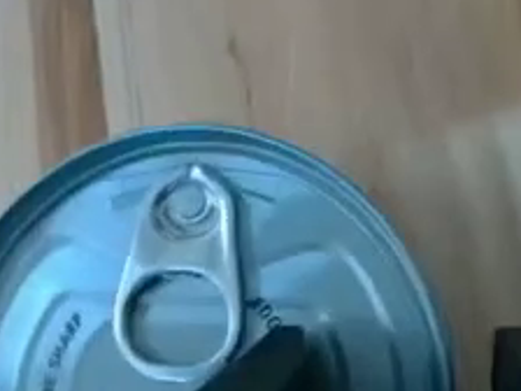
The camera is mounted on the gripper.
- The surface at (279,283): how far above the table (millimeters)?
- Its height is 28 millimetres.
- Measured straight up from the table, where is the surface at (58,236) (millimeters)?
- Its height is 31 millimetres.
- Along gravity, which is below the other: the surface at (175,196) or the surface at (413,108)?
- It's the surface at (413,108).
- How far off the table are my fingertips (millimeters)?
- The drop is 20 millimetres.
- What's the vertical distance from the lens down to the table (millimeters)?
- The camera is at 131 millimetres.
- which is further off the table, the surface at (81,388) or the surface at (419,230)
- The surface at (81,388) is higher.
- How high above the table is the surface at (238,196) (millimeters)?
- Its height is 28 millimetres.
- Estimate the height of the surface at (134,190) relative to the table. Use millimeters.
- It's 30 millimetres up.
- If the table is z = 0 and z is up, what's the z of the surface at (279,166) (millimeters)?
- It's 27 millimetres up.
